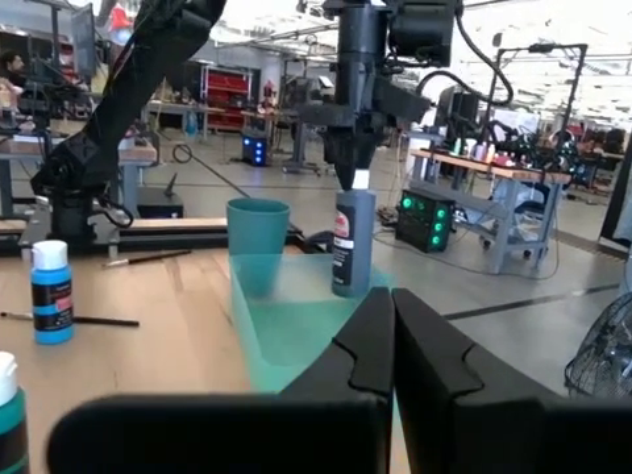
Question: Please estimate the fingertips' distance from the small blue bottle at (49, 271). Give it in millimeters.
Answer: 422

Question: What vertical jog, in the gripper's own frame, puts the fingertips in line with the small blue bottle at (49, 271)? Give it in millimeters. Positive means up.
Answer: -121

